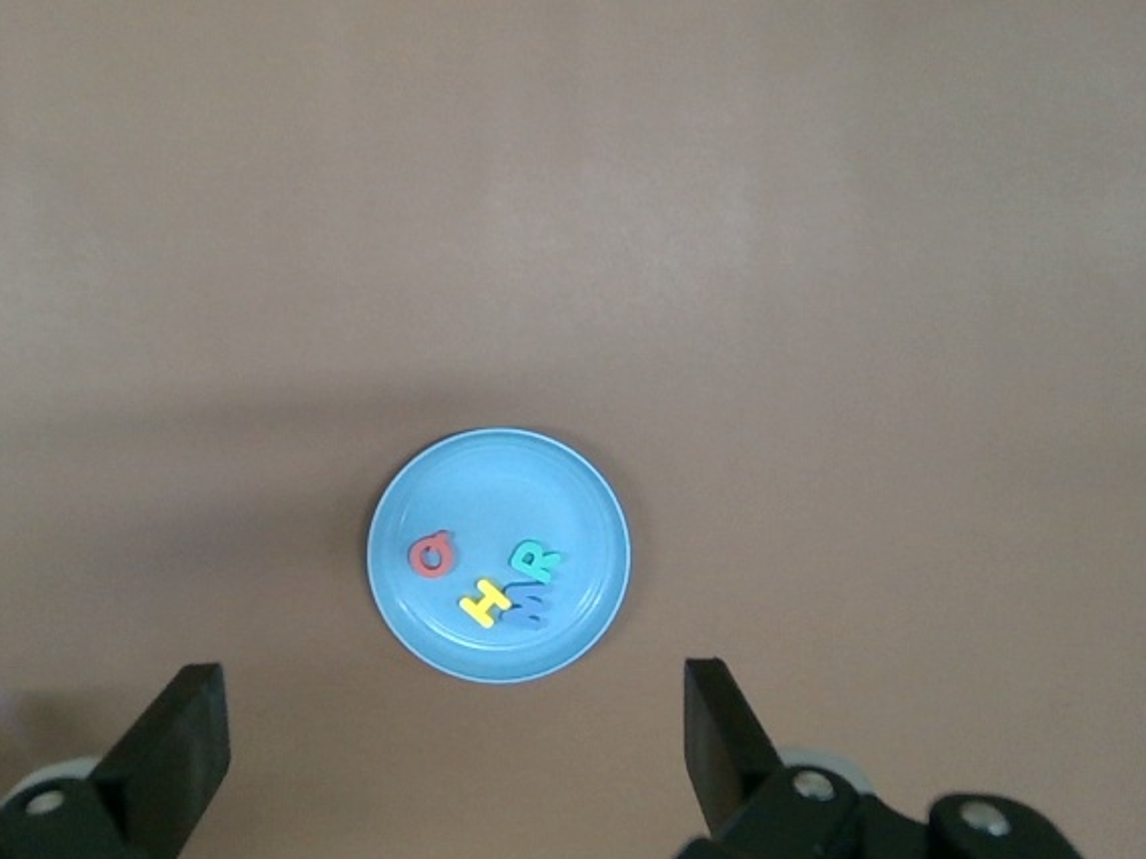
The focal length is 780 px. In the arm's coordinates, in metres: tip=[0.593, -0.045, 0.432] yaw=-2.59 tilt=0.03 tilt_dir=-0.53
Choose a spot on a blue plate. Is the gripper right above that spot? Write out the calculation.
Blue plate: at (486, 478)
Spot straight below the gripper: (496, 415)
Offset right in the image ≈ -0.008 m
Offset up in the image ≈ -0.048 m
Image right, in the arm's axes = (cos(yaw), sin(yaw)) = (cos(-2.59), sin(-2.59)) = (-0.852, -0.524)
Image up, in the arm's axes = (-sin(yaw), cos(yaw)) = (0.524, -0.852)
Move = offset right · image right + offset up · image up = -0.008 · (-0.852, -0.524) + (-0.048) · (0.524, -0.852) = (-0.018, 0.045) m
Goal = tip + move = (0.593, -0.045) + (-0.018, 0.045) = (0.575, 0.000) m
Length of the move = √((-0.018)² + 0.045²) = 0.048 m
Lined up (within 0.02 m)? 0.048 ≥ 0.02, so no
